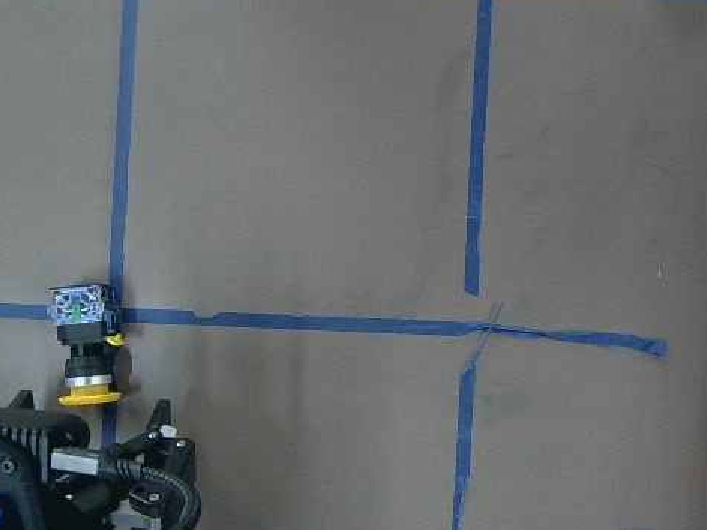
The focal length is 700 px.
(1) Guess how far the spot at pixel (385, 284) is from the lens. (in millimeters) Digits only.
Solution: 477
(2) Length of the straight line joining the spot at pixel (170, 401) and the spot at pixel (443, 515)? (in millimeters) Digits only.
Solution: 203
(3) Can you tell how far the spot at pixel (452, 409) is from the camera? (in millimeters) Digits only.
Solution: 475
